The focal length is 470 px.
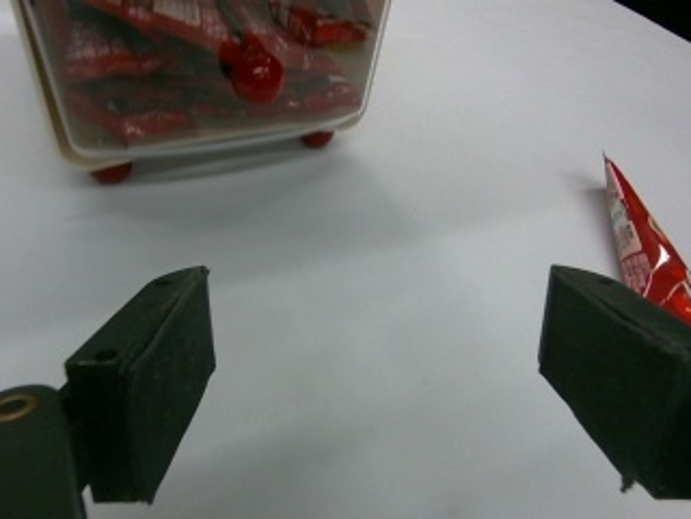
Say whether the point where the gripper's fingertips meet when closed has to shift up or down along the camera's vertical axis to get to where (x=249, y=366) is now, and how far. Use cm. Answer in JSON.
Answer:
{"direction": "down", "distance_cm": 2.6}

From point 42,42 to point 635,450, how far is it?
0.171 m

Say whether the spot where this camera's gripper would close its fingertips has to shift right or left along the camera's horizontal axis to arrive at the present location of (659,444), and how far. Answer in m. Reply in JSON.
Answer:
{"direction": "right", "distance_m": 0.036}

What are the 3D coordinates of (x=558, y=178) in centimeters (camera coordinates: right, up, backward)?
(11.1, 4.2, -24.4)

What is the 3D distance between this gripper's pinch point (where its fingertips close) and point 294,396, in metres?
0.049

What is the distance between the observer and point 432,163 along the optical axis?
0.234 meters

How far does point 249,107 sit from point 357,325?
3.58 inches

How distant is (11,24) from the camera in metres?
0.256

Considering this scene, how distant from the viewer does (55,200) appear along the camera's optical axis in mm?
174

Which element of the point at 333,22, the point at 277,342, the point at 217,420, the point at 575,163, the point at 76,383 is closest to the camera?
the point at 76,383

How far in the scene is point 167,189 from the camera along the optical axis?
0.189m

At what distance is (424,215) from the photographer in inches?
8.10

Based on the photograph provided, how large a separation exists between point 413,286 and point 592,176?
142 mm

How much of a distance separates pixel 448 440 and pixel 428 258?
2.90 inches

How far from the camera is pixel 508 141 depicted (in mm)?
262

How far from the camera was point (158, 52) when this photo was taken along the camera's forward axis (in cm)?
15.1

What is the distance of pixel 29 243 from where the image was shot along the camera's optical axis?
0.158 metres

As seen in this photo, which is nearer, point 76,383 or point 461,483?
point 76,383

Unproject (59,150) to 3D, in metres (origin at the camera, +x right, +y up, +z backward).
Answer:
(-0.097, 0.037, -0.156)

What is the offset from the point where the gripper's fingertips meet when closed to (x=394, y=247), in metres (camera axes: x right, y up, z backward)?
(0.010, 0.011, -0.076)

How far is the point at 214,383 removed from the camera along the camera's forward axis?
0.137 meters

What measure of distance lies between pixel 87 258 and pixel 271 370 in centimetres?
7.6

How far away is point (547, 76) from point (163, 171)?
0.905ft

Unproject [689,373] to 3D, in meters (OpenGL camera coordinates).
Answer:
(0.047, -0.016, -0.064)

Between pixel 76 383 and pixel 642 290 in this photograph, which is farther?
pixel 642 290

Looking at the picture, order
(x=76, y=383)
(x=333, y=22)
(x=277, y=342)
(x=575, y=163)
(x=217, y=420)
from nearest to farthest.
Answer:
1. (x=76, y=383)
2. (x=217, y=420)
3. (x=277, y=342)
4. (x=333, y=22)
5. (x=575, y=163)

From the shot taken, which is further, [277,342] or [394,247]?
[394,247]
